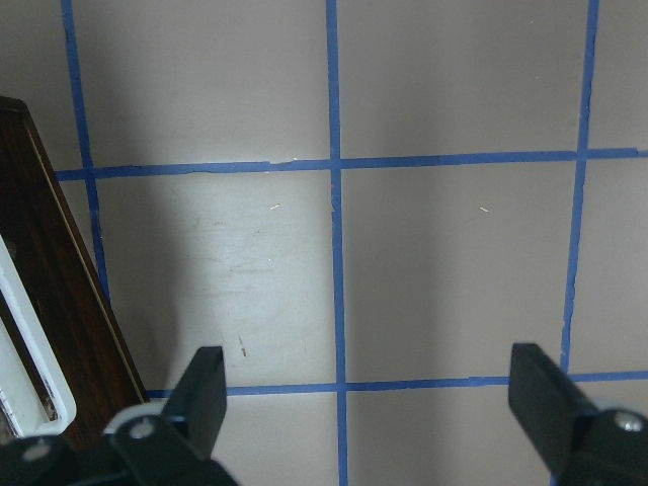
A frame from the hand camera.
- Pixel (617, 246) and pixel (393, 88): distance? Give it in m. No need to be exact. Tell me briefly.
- The distance separating pixel (617, 246) and pixel (393, 88) is roughly 0.27 m.
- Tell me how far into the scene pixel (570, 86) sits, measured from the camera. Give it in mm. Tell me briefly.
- Along the camera's viewing axis, pixel (570, 86) is 437 mm out.
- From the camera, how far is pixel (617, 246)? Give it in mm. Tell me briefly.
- In this image, the depth of pixel (617, 246) is roughly 472 mm.
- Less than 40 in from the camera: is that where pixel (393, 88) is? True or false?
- True.
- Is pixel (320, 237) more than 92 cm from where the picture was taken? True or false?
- False.
